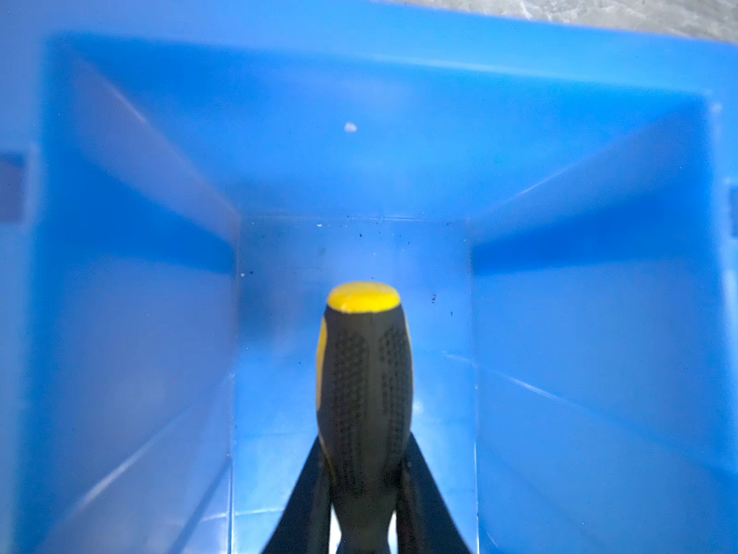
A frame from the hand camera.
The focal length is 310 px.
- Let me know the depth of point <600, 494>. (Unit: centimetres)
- 9.5 cm.
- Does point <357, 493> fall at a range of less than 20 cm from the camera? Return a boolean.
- True
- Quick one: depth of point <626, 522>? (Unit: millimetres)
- 88 mm.
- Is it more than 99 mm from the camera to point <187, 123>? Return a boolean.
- False
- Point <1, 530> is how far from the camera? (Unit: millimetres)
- 47 mm.
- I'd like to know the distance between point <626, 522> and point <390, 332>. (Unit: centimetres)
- 8.8 cm.
